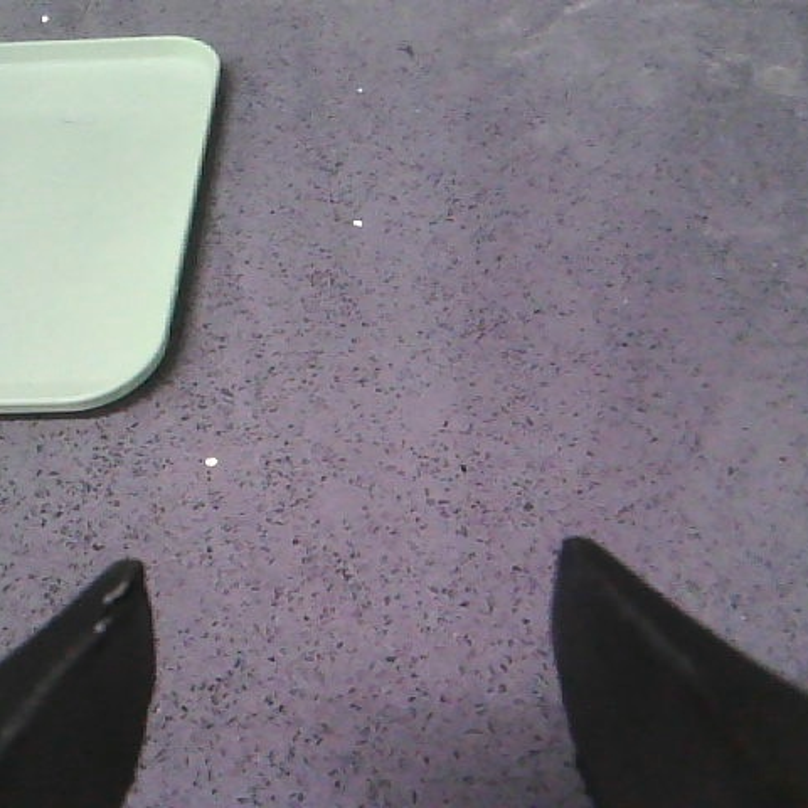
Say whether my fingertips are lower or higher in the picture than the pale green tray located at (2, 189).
In the picture, the fingertips appear lower than the pale green tray located at (2, 189).

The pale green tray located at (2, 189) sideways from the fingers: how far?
Best guess: 176 millimeters left.

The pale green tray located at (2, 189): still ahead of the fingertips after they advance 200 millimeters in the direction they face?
Yes.

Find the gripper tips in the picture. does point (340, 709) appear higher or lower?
Point (340, 709) is lower in the picture.

